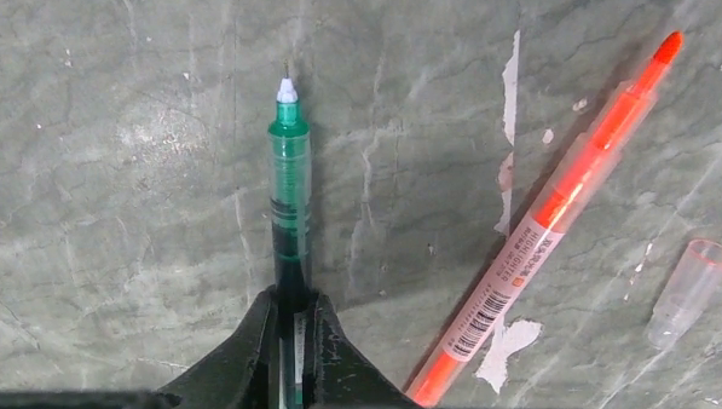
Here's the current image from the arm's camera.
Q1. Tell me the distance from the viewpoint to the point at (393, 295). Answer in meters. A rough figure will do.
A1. 0.15 m.

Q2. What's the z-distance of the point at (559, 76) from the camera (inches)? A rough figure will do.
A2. 5 in.

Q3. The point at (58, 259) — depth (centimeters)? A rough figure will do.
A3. 14 cm.

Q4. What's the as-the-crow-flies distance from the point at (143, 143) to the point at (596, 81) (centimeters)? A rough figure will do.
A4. 10 cm.

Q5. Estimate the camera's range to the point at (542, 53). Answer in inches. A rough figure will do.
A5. 4 in.

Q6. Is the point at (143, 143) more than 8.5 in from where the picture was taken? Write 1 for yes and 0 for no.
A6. 0

